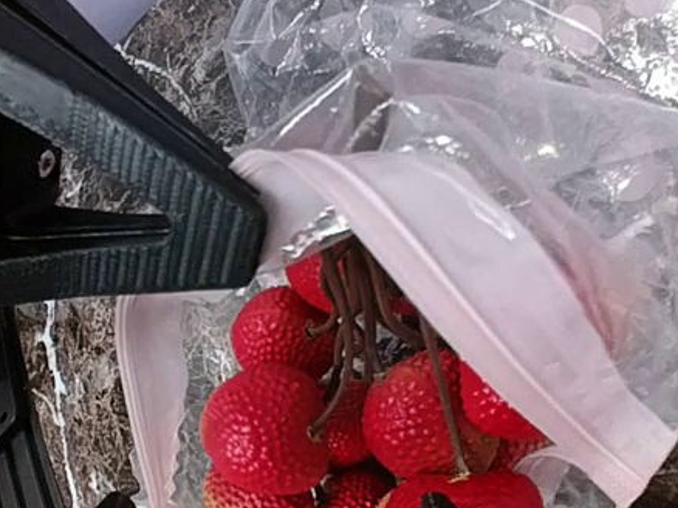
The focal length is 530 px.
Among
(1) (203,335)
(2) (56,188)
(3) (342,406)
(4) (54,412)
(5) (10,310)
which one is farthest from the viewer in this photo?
(5) (10,310)

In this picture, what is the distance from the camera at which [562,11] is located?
0.224 m

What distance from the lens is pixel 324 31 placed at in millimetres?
296

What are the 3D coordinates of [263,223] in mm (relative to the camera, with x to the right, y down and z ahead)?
(-12, -5, 83)

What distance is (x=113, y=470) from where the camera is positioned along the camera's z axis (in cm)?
25.3

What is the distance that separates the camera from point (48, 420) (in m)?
0.291

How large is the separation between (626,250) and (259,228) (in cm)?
15.3

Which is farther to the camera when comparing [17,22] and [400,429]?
[400,429]

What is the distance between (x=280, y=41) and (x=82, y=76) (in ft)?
0.861

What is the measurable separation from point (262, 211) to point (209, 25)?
1.093 ft

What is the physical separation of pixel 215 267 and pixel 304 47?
0.821ft

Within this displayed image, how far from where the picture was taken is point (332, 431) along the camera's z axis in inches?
5.54

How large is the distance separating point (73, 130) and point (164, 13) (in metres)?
0.399

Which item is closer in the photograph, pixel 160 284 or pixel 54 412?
pixel 160 284

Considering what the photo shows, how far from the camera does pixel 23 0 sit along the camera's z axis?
8.1 cm

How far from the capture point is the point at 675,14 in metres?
0.193

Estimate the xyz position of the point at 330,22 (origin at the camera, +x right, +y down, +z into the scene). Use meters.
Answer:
(-0.003, -0.138, 0.297)

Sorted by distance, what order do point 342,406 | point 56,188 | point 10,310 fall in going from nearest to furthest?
point 56,188, point 342,406, point 10,310

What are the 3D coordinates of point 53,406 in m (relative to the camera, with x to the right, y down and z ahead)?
(-0.180, 0.099, 0.294)

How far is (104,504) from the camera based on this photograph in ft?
0.264

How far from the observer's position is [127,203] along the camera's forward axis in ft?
1.072

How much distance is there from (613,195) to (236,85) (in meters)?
0.230

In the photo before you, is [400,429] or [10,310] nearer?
[400,429]
